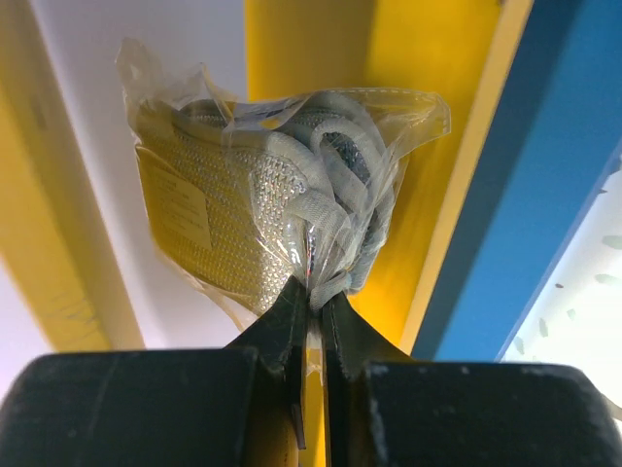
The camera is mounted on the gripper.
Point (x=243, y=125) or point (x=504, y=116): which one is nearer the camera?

Point (x=243, y=125)

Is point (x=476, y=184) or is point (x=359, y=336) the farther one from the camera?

Point (x=476, y=184)

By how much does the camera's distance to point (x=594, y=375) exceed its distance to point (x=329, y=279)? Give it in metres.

~0.14m

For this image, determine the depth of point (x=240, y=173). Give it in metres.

~0.13m

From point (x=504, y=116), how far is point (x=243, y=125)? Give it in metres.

~0.20m

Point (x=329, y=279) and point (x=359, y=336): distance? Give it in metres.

~0.03m

